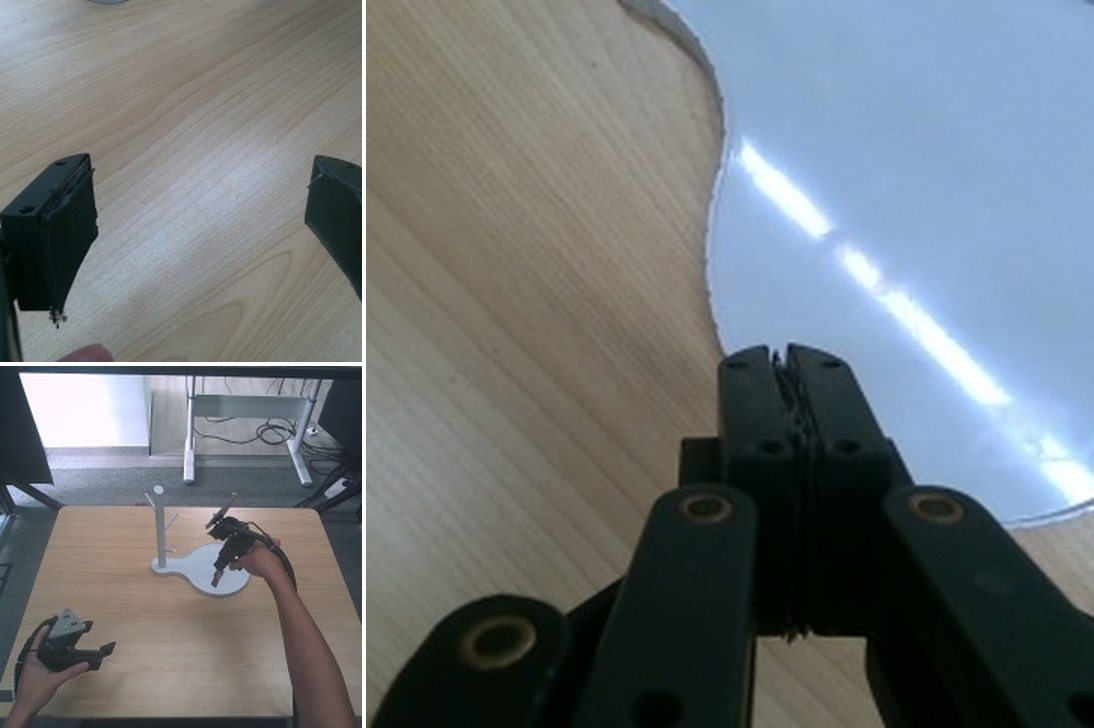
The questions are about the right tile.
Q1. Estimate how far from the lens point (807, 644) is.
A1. 218 millimeters

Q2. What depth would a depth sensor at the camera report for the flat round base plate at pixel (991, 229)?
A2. 203 millimeters

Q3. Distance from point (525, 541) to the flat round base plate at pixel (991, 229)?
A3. 183 millimeters

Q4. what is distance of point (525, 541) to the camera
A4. 223 millimeters

